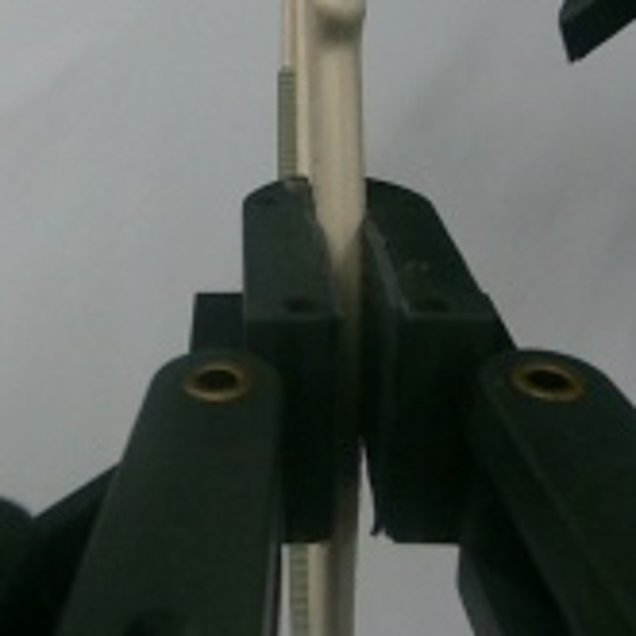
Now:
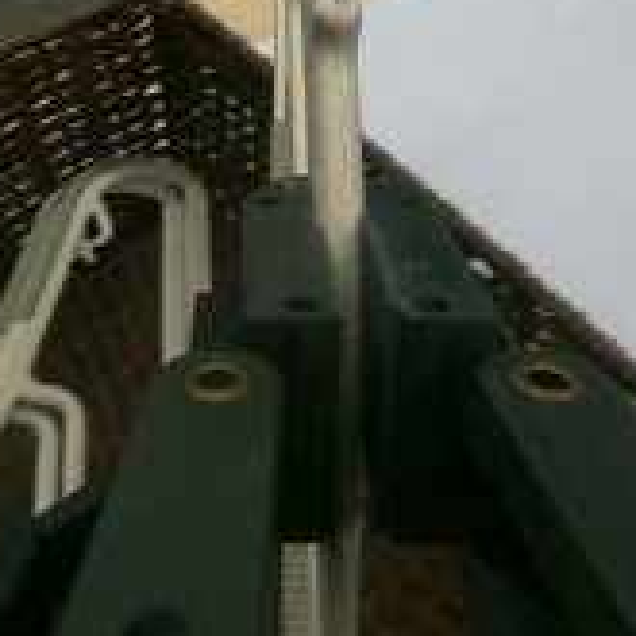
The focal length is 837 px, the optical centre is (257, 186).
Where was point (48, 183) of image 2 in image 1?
out of view
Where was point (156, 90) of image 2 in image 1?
out of view
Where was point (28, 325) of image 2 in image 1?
out of view
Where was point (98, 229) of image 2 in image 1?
out of view
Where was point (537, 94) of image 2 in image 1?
out of view
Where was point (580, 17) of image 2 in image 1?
out of view
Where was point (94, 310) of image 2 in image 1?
out of view
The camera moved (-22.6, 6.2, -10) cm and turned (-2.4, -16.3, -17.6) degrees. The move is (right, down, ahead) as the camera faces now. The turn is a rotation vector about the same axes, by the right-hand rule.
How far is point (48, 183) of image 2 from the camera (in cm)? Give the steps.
In image 1: out of view, so can't triangulate
Depth ≈ 36.7 cm
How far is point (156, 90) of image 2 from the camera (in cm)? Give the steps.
In image 1: out of view, so can't triangulate
Depth ≈ 37.6 cm
